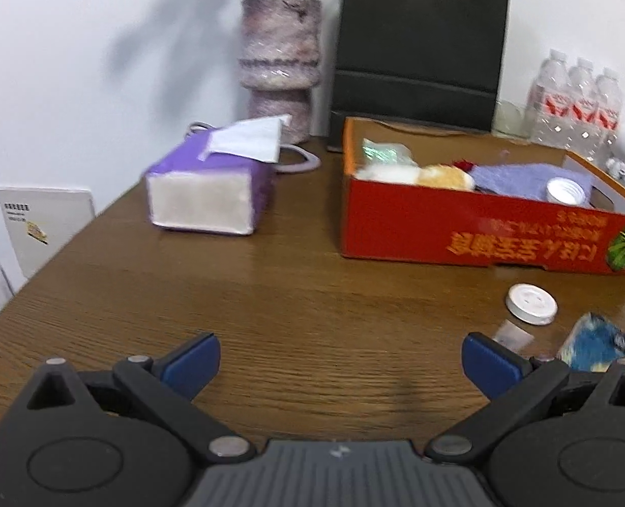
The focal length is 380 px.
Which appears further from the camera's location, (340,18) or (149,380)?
(340,18)

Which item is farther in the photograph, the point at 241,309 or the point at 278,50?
the point at 278,50

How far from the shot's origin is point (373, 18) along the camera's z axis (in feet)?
1.54

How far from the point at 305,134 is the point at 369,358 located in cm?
46.2

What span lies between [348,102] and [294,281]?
35.8 cm

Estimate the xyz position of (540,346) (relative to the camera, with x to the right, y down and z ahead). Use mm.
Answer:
(158, 67, 225)

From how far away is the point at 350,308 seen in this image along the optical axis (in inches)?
10.43

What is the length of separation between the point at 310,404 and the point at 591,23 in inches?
30.88

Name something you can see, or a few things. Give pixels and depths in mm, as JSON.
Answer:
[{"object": "purple tissue pack", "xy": [209, 190], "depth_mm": 320}, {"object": "black paper bag", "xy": [420, 49], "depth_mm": 484}, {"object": "box", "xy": [490, 231], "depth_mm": 286}]

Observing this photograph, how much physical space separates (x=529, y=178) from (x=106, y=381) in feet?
1.43

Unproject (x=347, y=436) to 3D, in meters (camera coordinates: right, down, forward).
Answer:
(0.016, 0.094, 0.177)

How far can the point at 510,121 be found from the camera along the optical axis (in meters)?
0.59

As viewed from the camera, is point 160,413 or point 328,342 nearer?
point 160,413

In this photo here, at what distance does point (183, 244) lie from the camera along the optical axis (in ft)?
1.09

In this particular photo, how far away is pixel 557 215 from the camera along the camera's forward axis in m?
0.27

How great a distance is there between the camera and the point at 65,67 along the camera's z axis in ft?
2.15

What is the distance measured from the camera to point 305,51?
51.1cm

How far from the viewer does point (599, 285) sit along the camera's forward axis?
0.930 ft
